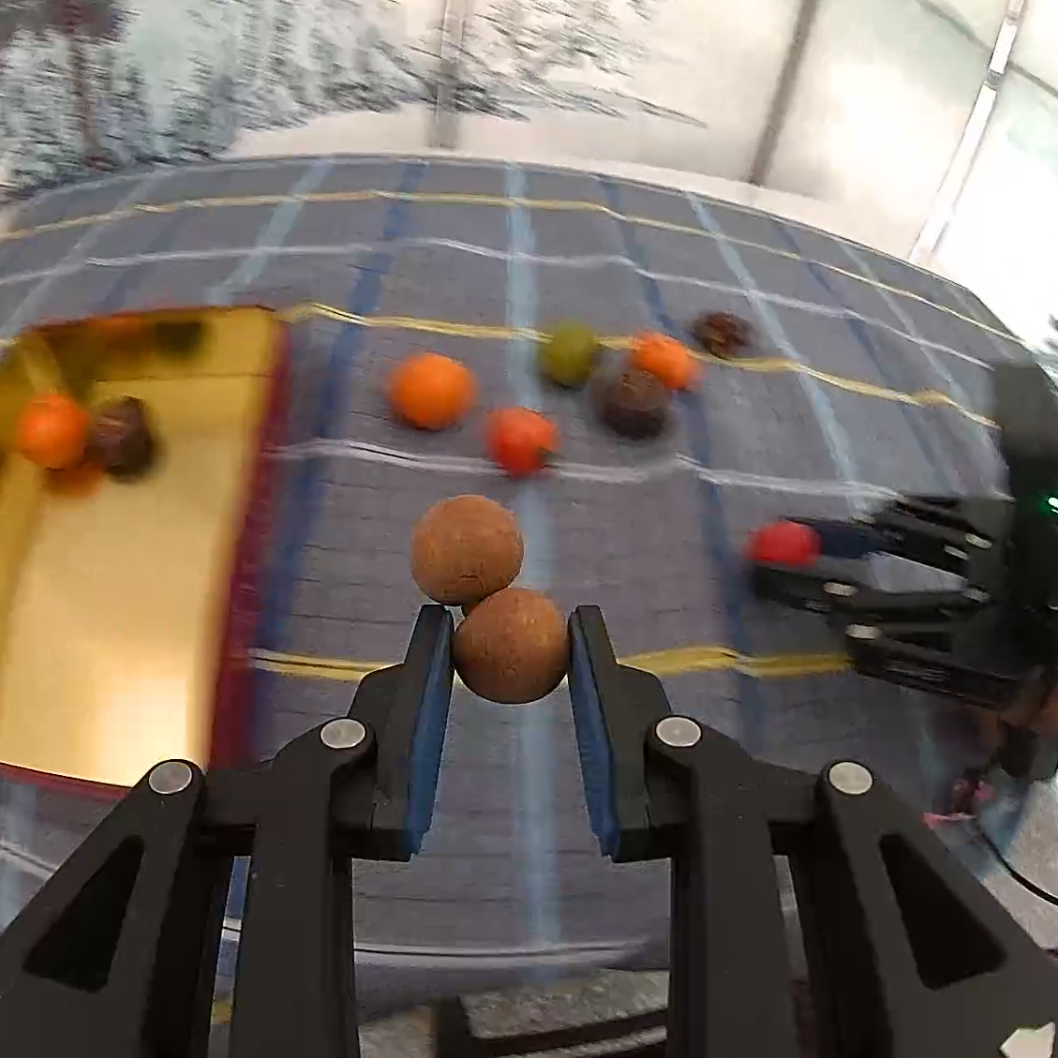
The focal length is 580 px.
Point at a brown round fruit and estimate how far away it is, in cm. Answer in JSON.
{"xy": [513, 643], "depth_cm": 10.4}
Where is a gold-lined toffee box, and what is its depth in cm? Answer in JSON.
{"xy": [74, 590], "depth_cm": 20.6}
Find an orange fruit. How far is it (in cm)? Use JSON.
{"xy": [51, 430], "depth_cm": 22.3}
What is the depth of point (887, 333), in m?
0.454
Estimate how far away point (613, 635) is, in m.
0.231
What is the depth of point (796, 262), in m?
0.518
